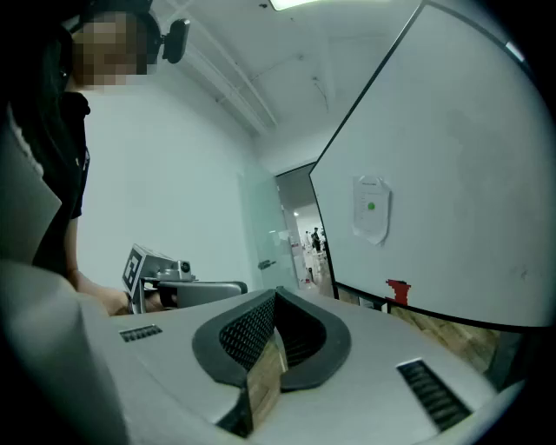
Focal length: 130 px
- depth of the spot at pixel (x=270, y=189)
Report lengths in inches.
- 77.7in
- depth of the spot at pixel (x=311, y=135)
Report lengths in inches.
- 79.6in
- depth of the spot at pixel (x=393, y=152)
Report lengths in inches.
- 13.4in
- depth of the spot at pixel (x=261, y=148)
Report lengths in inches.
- 93.9in
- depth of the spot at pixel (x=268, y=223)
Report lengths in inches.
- 64.6in
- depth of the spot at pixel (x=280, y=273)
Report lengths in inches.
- 61.2in
